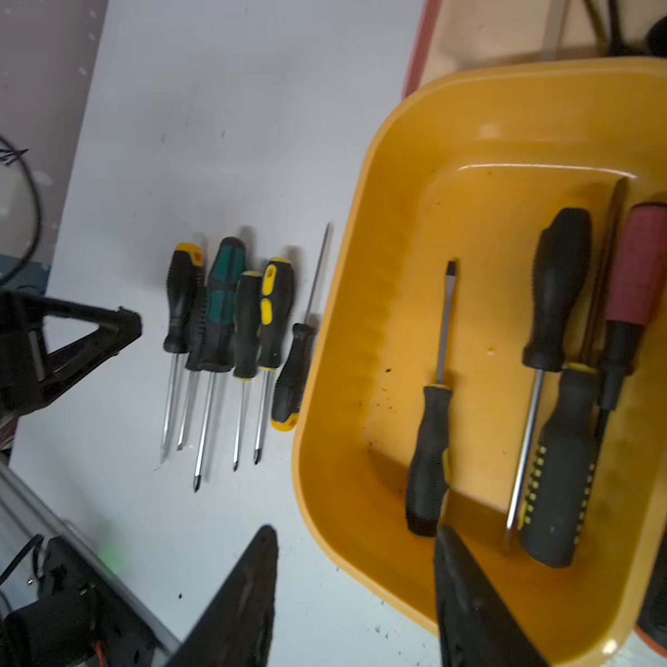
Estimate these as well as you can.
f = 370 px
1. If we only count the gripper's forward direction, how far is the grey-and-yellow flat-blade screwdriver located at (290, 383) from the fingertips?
0.165 m.
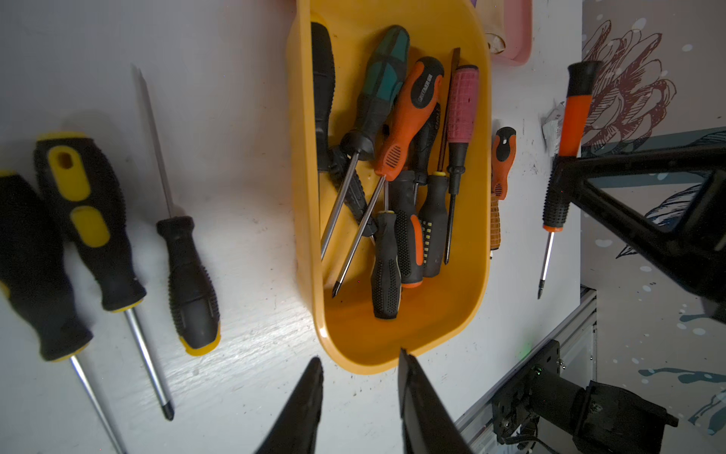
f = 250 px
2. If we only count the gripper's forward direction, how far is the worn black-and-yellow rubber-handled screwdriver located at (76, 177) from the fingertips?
0.047 m.
